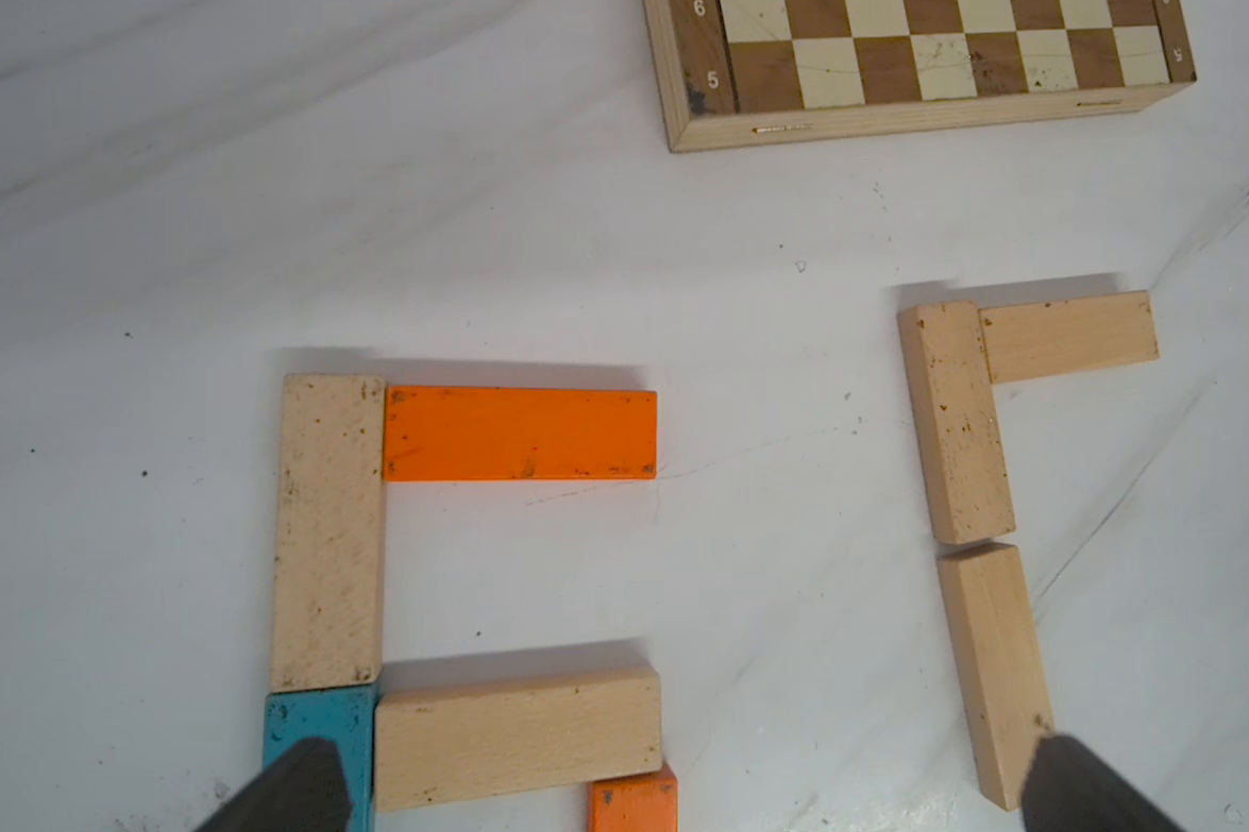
In the real world, the longest dimension of the orange block near (460,435) is about 88 millimeters.
